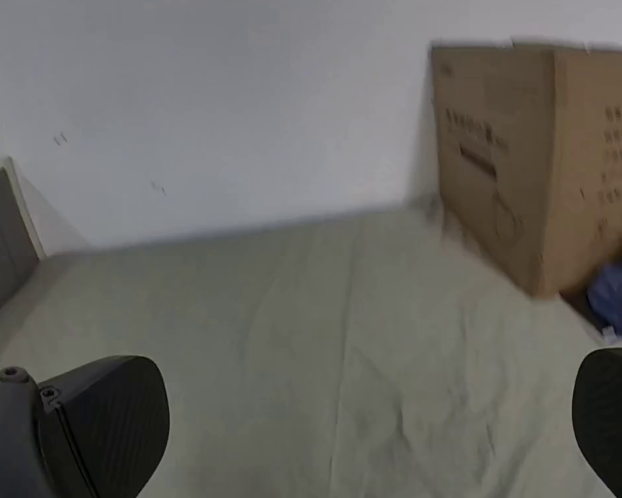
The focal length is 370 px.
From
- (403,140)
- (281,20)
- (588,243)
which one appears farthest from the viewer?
(403,140)

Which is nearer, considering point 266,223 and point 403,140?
point 403,140

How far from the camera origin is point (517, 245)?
720 millimetres

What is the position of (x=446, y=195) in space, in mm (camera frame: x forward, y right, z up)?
(1133, 433, 164)

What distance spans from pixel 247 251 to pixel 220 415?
0.55 meters

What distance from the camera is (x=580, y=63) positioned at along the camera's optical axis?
44.3 centimetres

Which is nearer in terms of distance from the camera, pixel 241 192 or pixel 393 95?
pixel 393 95

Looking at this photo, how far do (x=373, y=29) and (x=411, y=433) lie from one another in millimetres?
1014

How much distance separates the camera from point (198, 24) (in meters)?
0.92

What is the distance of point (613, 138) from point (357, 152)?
758 millimetres

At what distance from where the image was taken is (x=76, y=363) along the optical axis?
72.6cm

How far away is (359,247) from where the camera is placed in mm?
997

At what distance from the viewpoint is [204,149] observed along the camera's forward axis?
3.636 feet

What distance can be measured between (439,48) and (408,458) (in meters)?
1.00

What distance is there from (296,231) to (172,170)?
443 mm

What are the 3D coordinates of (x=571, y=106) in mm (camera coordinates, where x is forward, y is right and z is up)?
(482, 429, 222)

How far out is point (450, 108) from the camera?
37.13 inches

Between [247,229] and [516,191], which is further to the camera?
[247,229]

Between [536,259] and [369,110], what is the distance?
67.5cm

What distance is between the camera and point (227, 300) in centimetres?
87.6

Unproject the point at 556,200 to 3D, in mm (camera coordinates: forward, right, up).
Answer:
(569, 438, 72)

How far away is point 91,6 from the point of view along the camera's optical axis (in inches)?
34.14

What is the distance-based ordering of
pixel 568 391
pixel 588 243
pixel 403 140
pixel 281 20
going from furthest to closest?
pixel 403 140 → pixel 281 20 → pixel 588 243 → pixel 568 391
